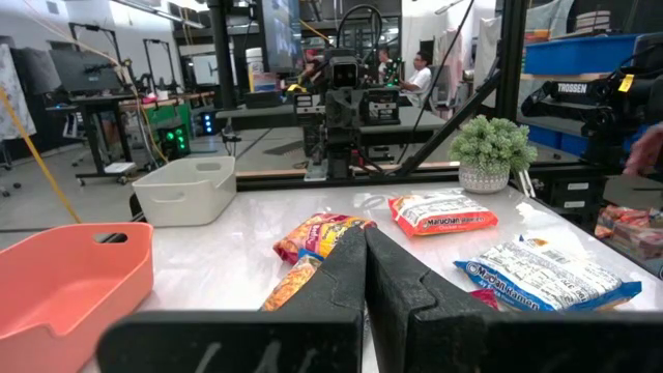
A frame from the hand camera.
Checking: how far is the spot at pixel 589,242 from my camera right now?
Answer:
17.7 inches
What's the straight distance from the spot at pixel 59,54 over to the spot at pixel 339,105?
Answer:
160.2 inches
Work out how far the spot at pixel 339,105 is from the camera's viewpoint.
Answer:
21.0 inches
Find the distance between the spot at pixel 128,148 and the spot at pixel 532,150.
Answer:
182.2 inches
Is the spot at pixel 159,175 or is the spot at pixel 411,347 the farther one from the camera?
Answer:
The spot at pixel 159,175
